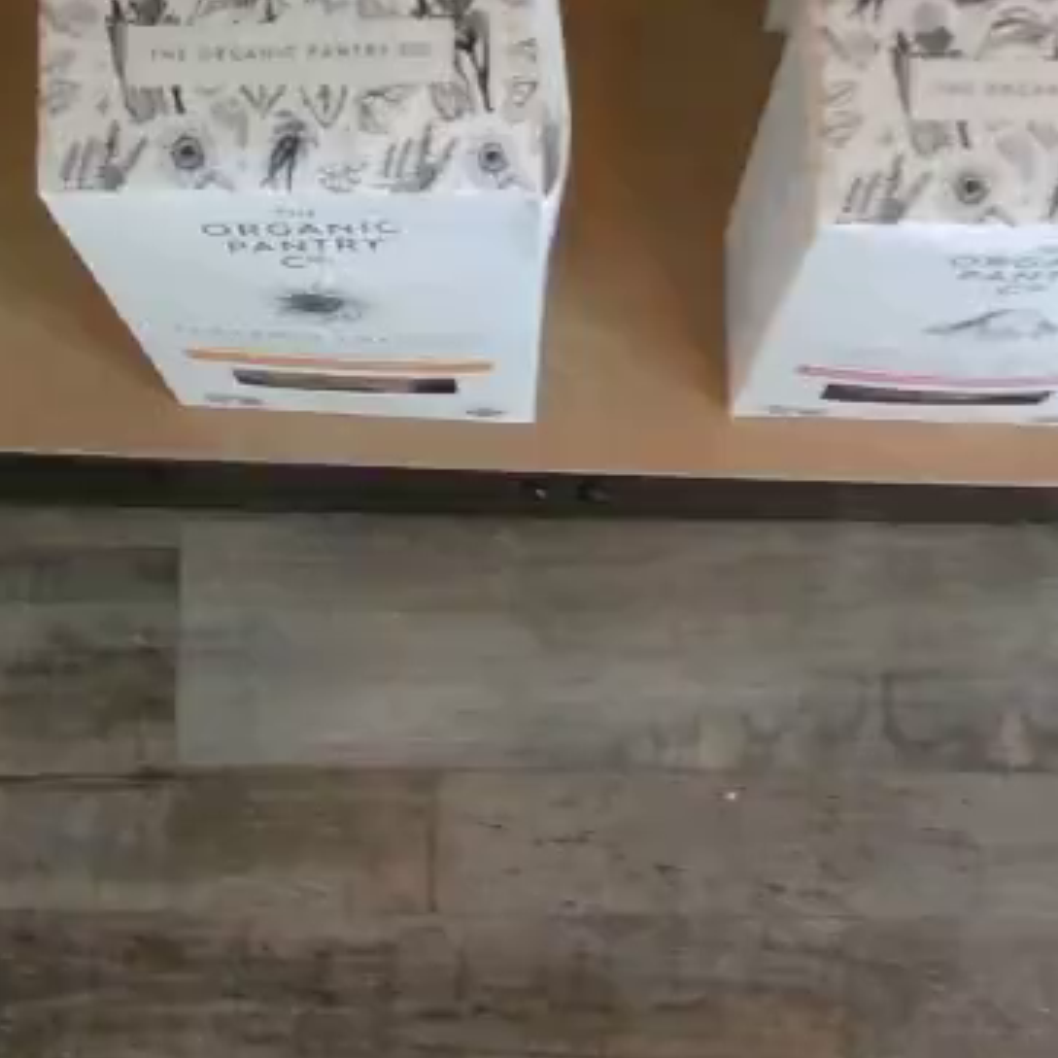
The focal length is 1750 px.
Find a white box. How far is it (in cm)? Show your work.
Pixel: (304, 164)
Edge pixels: (45, 195), (561, 195)
Apparent size = 561 - 45 = 516 px
True size ≈ 12.1 cm
Depth = focal length * true size / apparent size = 1750 * 12.1 / 516 = 41.0 cm
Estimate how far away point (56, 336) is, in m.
0.59
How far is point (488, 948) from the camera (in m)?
0.64
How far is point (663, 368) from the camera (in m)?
0.59
